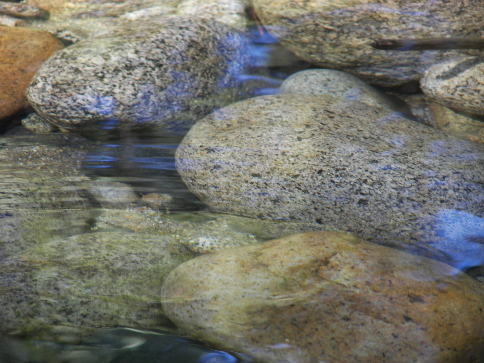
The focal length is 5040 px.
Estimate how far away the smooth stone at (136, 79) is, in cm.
630.0
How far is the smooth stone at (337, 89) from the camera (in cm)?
630.0
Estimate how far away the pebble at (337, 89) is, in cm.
630.0
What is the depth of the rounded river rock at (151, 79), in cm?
630.0
